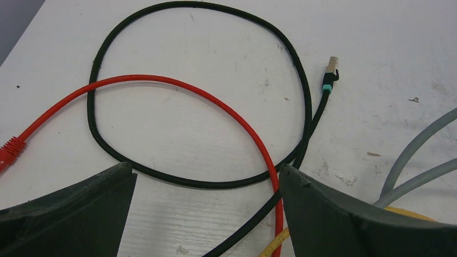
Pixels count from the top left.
Query: The red plug: left or right of the hand?
Result: Left, judging by the image.
Query: Estimate the distance from the camera to the red plug. Report lengths in cm.
Result: Roughly 20.8 cm.
